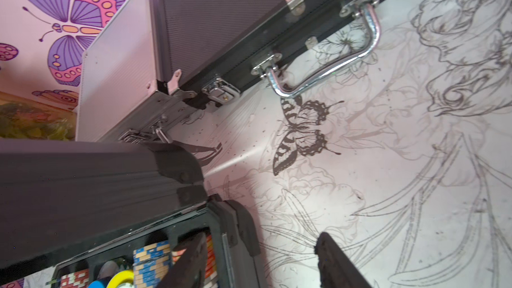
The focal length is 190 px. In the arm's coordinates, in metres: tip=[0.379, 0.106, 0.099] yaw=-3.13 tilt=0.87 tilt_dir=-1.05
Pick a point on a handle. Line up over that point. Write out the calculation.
Handle: pixel (365, 8)
Spot straight below the gripper: (312, 222)
Error right in the image ≈ 0.062 m
Error up in the image ≈ 0.162 m
Image right, in the arm's axes = (cos(yaw), sin(yaw)) = (cos(-3.13), sin(-3.13)) = (-1.000, -0.012)
Image up, in the arm's axes = (-sin(yaw), cos(yaw)) = (0.012, -1.000)
Move = error right · image right + error up · image up = 0.062 · (-1.000, -0.012) + 0.162 · (0.012, -1.000) = (-0.060, -0.163) m
Goal = tip + move = (0.379, 0.106) + (-0.060, -0.163) = (0.319, -0.057) m
Distance to move = √((-0.060)² + (-0.163)²) = 0.174 m
Lined up before moving (within 0.02 m)? 0.174 ≥ 0.02, so no
